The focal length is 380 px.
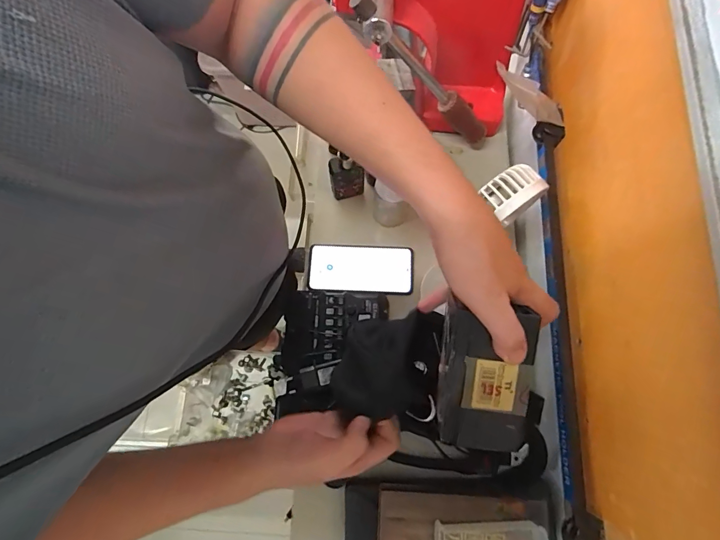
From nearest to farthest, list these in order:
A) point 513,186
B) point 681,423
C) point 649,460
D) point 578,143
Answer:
point 681,423, point 649,460, point 513,186, point 578,143

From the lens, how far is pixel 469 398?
34.3cm

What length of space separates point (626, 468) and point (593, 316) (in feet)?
0.461

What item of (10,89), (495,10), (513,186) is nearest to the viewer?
(10,89)

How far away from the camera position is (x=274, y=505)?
4.587ft

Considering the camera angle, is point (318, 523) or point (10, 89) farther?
point (318, 523)

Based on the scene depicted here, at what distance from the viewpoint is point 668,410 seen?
0.293 m

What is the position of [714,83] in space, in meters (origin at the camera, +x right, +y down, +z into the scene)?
(0.227, -0.119, 0.245)

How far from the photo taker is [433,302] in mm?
421

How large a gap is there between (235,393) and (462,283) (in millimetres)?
585

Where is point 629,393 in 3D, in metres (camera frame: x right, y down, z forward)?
(0.239, 0.110, 0.340)

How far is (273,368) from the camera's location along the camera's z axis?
2.449 feet

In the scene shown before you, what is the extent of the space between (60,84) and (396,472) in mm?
533

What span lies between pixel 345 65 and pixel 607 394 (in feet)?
1.241

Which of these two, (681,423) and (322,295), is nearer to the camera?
(681,423)

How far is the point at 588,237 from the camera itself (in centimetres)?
42.3

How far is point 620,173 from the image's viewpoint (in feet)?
1.263

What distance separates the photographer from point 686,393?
10.81 inches

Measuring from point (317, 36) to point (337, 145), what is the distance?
8.5 centimetres

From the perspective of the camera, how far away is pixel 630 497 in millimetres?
331

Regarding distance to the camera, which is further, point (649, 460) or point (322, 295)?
point (322, 295)

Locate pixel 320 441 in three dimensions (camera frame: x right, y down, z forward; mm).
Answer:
(-39, 171, 381)

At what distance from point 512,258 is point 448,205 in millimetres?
80
